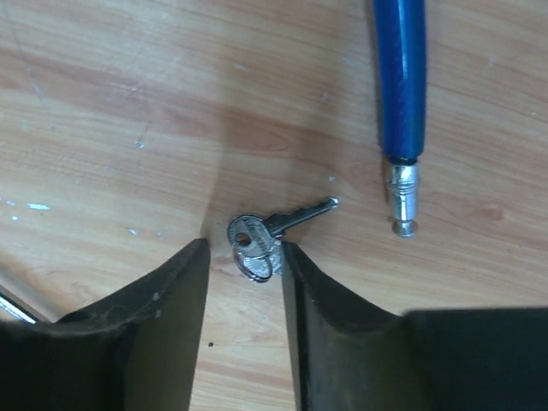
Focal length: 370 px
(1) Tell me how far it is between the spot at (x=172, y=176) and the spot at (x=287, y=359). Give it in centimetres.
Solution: 12.0
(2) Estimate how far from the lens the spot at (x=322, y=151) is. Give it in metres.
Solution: 0.128
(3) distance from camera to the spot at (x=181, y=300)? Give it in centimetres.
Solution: 9.9
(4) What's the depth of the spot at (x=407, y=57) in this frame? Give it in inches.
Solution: 3.9
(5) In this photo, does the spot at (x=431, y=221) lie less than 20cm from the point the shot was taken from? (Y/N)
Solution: Y.
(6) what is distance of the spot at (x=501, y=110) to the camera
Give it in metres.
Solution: 0.119
